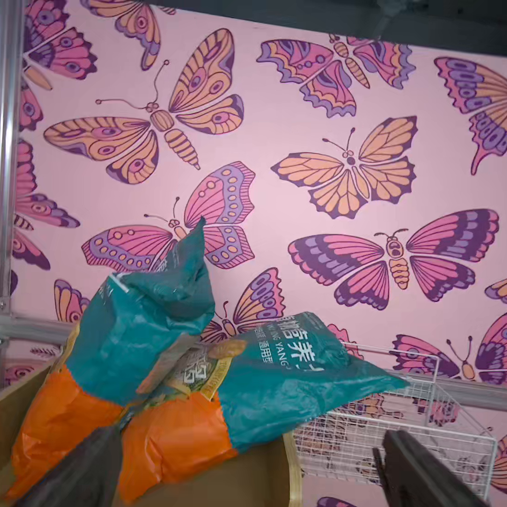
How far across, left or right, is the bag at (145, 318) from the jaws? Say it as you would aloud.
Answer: Left by ten centimetres.
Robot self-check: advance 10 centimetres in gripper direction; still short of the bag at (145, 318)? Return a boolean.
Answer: True
